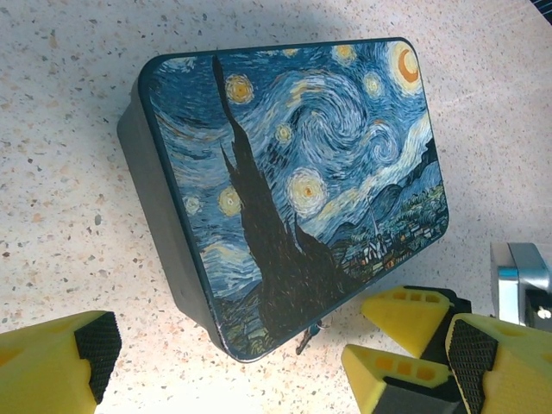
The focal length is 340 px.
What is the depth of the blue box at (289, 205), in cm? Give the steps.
Actual size: about 12.8 cm
Edge pixels: (258, 48), (313, 322)
Size in the image = sqrt((313 - 258)^2 + (322 - 48)^2) = 279 px
Distance from the camera = focal length * actual size / size in the image = 340 * 12.8 / 279 = 15.6 cm
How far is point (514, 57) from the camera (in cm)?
46.1
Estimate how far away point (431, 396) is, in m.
0.176
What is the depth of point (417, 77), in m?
0.210
